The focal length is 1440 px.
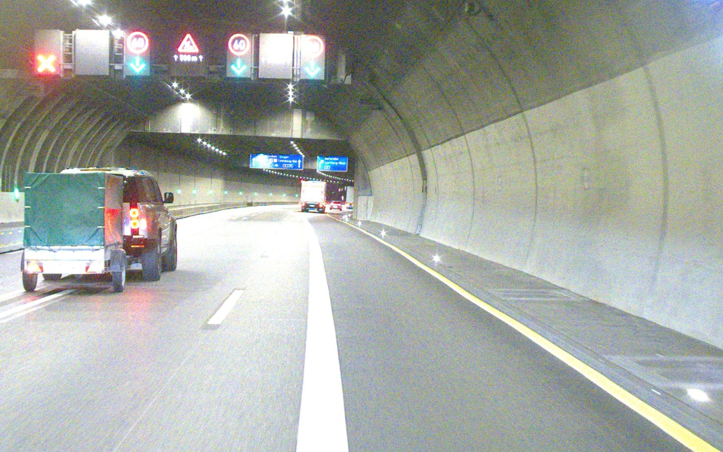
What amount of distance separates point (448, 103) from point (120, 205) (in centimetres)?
1971

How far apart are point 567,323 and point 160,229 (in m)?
9.18

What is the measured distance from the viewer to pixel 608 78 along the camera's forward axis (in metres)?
19.9

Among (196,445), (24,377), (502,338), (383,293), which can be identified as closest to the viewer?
(196,445)

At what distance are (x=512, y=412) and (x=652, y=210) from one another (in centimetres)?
899

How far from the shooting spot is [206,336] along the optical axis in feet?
48.4

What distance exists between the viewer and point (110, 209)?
20.6 m

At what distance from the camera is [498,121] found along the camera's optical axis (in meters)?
32.3

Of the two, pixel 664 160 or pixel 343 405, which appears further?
pixel 664 160

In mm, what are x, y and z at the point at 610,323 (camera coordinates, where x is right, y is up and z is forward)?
(2723, -1061, 15835)

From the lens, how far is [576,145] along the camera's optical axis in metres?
23.7

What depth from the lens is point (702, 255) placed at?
15689 millimetres

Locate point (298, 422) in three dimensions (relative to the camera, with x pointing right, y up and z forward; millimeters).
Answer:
(-409, -1269, 9406)

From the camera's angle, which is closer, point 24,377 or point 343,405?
point 343,405

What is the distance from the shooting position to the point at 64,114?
216ft

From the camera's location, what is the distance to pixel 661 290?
17167 mm

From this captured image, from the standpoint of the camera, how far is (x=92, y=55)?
1843 inches

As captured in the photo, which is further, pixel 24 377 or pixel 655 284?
pixel 655 284

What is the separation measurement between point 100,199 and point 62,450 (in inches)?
456

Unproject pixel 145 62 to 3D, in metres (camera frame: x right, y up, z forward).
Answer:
(-7.05, 5.30, 46.90)

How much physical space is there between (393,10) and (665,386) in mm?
25782

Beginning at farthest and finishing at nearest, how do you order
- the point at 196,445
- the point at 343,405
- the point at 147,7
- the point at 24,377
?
the point at 147,7
the point at 24,377
the point at 343,405
the point at 196,445

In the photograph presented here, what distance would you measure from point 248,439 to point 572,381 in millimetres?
3604
